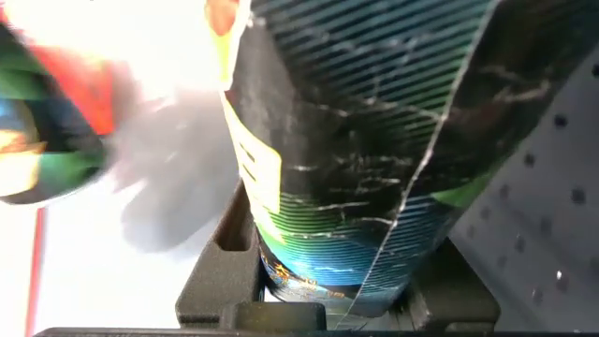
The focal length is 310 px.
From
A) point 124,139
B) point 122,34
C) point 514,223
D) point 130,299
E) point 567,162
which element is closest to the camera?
point 567,162

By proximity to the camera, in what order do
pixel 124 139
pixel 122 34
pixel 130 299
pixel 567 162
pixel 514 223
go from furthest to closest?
1. pixel 122 34
2. pixel 124 139
3. pixel 130 299
4. pixel 514 223
5. pixel 567 162

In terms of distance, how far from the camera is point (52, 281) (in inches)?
9.40

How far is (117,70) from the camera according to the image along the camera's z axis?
431mm

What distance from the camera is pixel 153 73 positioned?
0.428m

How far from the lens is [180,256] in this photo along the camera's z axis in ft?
0.819

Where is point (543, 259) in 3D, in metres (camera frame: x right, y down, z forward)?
(0.136, 0.050, 0.167)

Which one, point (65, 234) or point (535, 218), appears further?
point (65, 234)

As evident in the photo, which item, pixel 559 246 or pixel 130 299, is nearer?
pixel 559 246

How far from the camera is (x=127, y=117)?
36.6 cm

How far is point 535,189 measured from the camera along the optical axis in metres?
0.157

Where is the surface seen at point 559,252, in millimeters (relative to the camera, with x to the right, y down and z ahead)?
(136, 43, 158)

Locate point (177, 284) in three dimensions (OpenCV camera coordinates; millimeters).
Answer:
(-92, 89, 234)

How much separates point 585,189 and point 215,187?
0.261 meters

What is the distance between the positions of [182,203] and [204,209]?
22 mm

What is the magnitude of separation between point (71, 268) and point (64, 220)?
0.052 m

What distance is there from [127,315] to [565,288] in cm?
27.6

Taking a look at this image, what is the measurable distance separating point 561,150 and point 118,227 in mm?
314

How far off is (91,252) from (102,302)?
4.8 cm

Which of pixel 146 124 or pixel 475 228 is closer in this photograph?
pixel 475 228

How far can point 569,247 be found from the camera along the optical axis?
0.499ft

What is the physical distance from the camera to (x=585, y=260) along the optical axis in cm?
14.8

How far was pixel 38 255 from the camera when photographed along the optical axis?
25.3 centimetres
